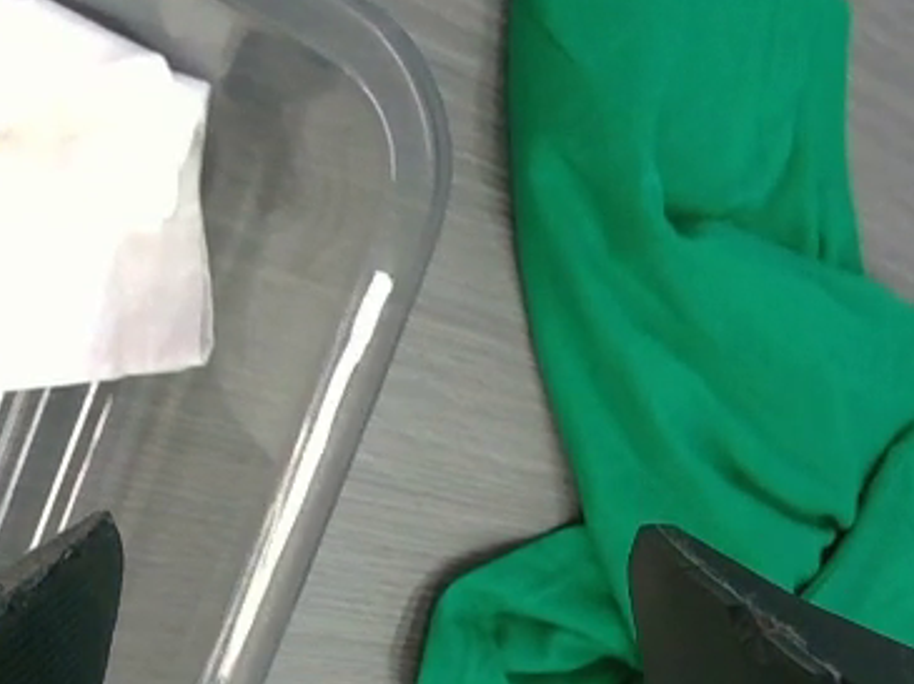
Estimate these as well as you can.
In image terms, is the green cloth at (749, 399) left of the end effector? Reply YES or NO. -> NO
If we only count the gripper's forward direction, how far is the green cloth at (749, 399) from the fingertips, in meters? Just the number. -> 0.163
